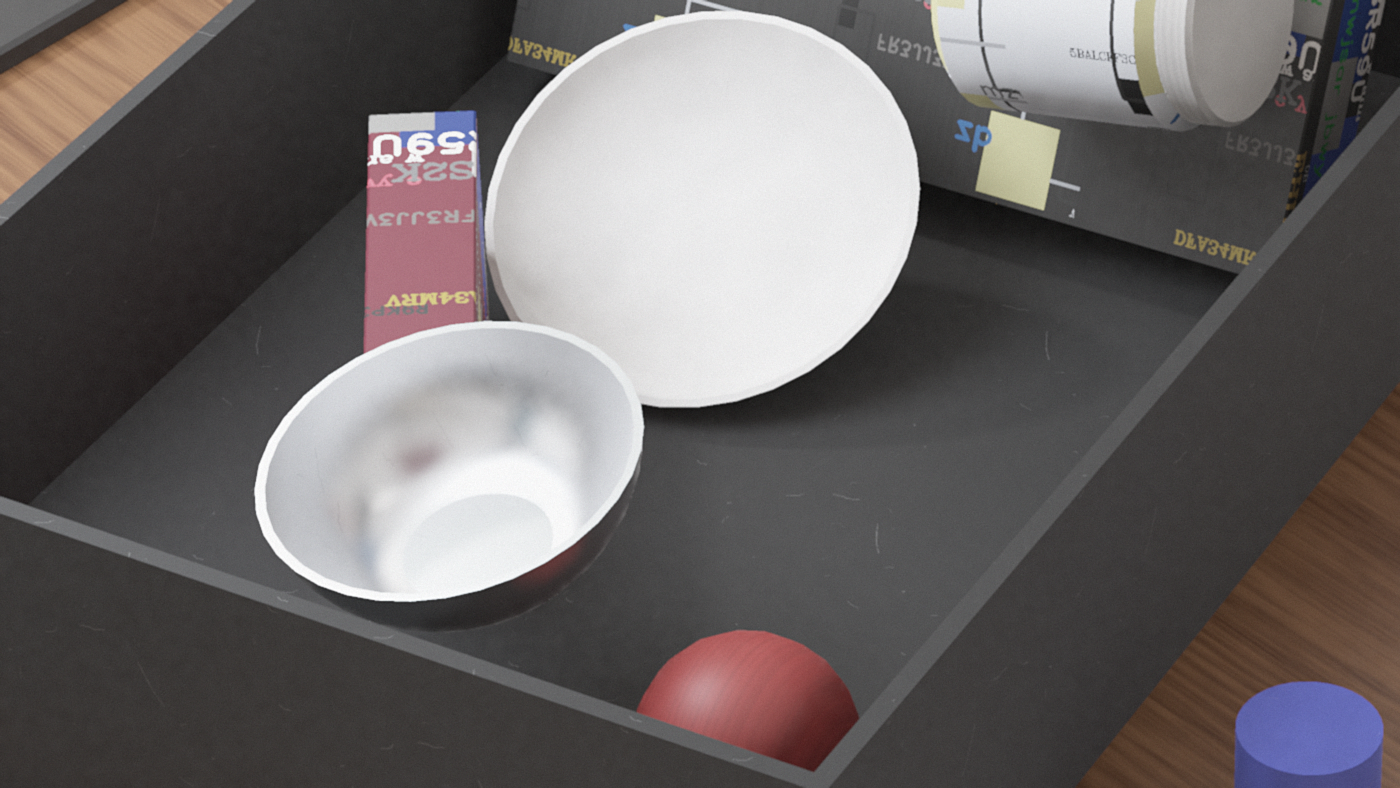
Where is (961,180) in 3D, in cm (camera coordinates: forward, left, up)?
(227.7, -9.6, 7.8)

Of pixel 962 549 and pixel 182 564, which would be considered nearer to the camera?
pixel 182 564

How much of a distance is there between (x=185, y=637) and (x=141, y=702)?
40 mm

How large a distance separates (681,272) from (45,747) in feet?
1.115

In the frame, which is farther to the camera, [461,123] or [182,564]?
[461,123]

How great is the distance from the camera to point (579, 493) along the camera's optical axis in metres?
2.047

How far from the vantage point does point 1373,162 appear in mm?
2132

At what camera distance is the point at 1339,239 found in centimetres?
212.3

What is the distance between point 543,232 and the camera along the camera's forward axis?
2260 millimetres

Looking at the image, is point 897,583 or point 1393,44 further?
point 1393,44

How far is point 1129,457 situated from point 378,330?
0.267 metres

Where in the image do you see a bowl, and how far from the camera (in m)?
(453,475), 2.069 m

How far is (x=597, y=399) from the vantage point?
6.705 ft

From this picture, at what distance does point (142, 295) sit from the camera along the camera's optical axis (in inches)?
87.07

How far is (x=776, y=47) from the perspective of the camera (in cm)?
226.3

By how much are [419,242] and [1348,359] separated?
0.325m

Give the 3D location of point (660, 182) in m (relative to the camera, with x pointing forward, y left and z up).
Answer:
(2.272, 0.014, 0.077)

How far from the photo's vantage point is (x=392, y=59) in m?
2.326
